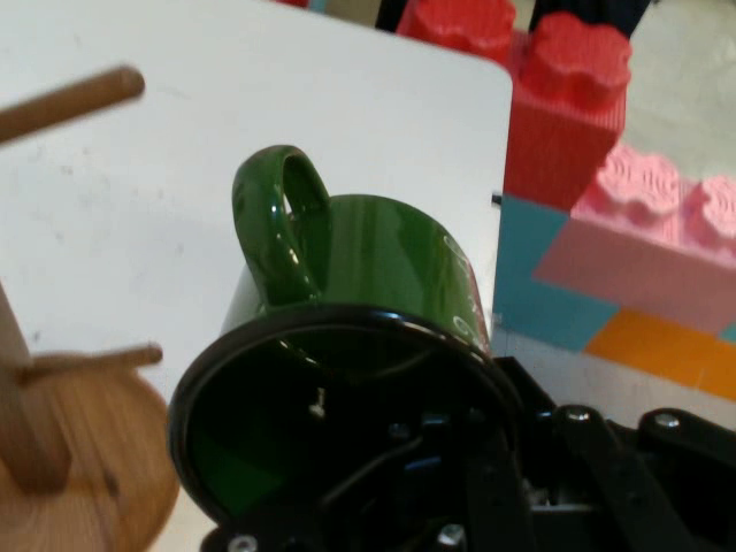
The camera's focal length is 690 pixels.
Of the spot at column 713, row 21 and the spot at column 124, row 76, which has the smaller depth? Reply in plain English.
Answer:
The spot at column 124, row 76 is nearer.
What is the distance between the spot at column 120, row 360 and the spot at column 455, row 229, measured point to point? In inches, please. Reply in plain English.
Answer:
roughly 13.5 inches
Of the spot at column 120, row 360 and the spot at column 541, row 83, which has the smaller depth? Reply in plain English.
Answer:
I'd say the spot at column 120, row 360.
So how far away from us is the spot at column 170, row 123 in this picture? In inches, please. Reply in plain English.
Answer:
It's 23.1 inches away.
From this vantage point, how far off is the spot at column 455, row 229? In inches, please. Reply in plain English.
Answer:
Looks like 22.5 inches.
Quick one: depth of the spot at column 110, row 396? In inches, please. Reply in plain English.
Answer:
Somewhere near 17.0 inches.
